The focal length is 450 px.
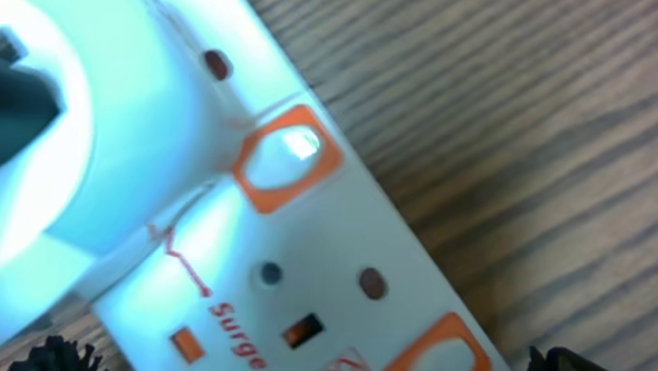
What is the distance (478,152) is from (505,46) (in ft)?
0.091

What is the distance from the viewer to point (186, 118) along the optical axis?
6.8 centimetres

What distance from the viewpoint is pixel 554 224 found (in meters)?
0.116

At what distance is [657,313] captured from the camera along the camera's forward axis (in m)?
0.115

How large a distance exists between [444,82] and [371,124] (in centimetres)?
2.2

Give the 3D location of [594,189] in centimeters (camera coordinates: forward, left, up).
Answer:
(11.6, -6.8, -0.1)

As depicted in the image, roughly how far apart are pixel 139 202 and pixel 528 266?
95 millimetres

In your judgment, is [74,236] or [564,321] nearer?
[74,236]

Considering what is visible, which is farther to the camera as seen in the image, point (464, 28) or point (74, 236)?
point (464, 28)

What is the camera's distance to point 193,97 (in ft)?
0.223

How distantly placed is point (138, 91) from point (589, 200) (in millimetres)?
108

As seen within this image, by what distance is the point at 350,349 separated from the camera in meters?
0.093

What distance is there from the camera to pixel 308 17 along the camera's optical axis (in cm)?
11.9

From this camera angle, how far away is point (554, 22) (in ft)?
0.382

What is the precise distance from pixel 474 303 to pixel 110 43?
3.95 inches

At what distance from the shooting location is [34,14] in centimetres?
6.0

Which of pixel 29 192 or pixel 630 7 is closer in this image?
pixel 29 192

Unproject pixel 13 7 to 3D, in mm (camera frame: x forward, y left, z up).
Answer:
(60, 43, 24)

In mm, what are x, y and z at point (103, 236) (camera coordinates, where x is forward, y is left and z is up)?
(66, 34, -8)

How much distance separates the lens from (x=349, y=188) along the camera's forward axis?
0.097m
